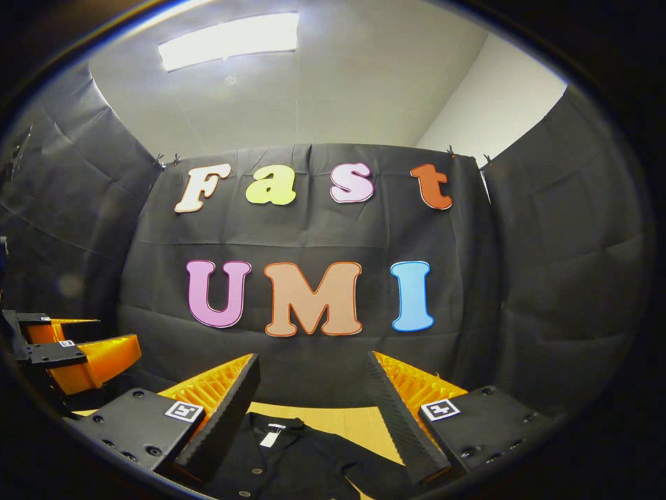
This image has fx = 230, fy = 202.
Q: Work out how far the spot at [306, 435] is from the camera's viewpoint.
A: About 0.434m
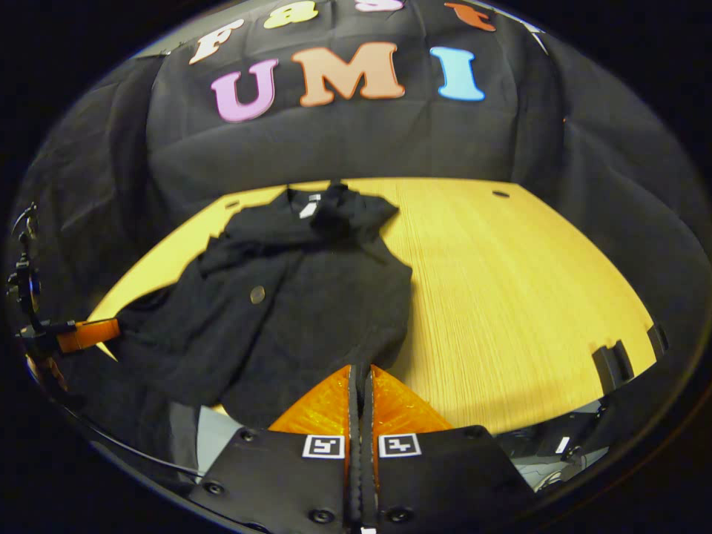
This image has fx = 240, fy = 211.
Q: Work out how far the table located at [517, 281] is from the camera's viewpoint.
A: About 0.291m
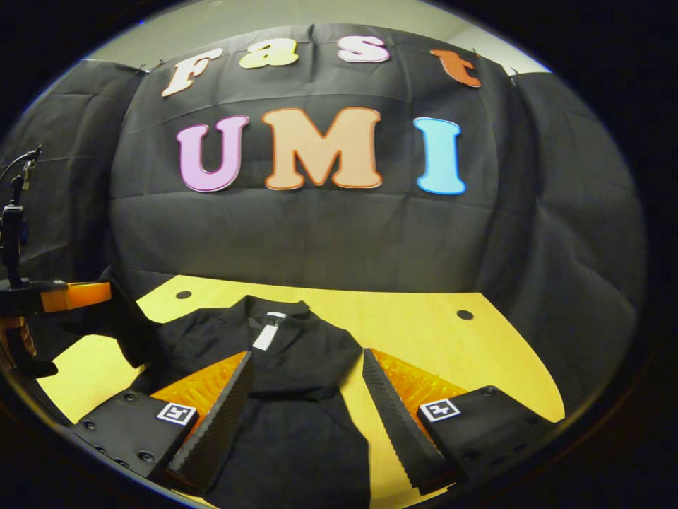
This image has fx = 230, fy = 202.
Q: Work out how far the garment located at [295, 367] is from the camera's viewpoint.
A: About 0.358m
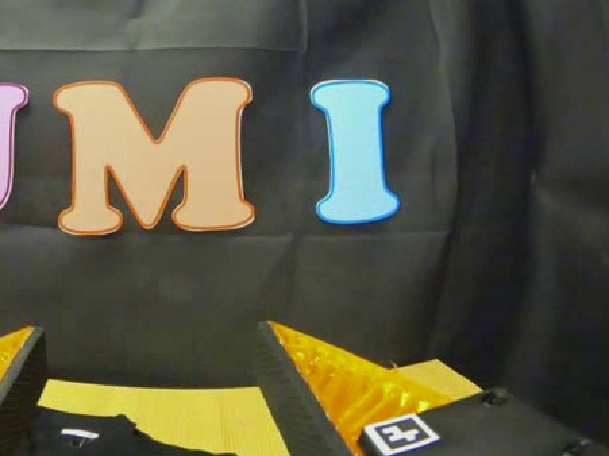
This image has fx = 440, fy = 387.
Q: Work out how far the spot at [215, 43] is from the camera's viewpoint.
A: About 0.741m
